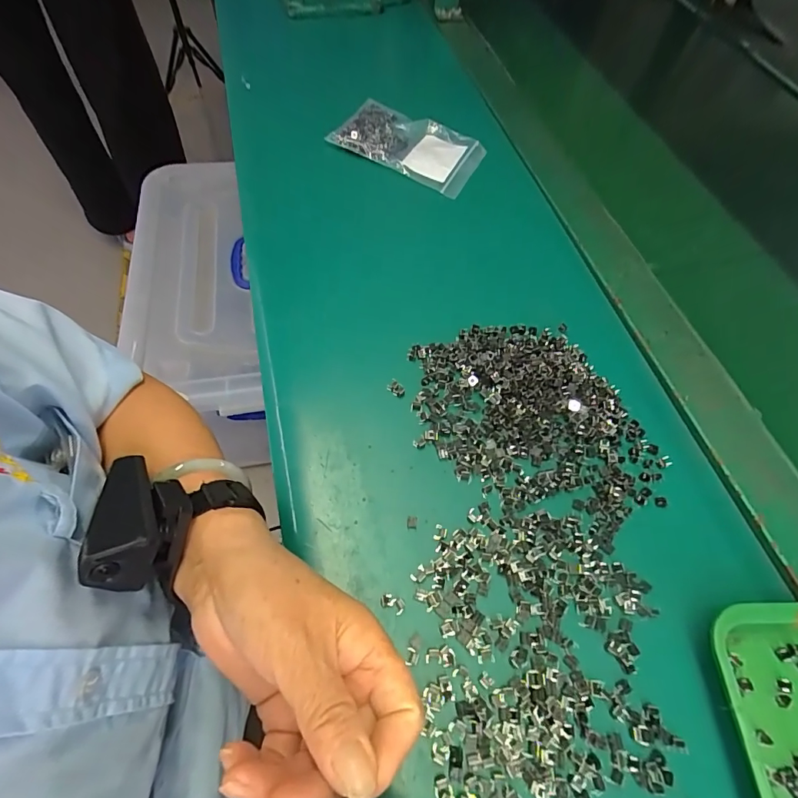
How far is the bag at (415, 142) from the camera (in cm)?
47.2
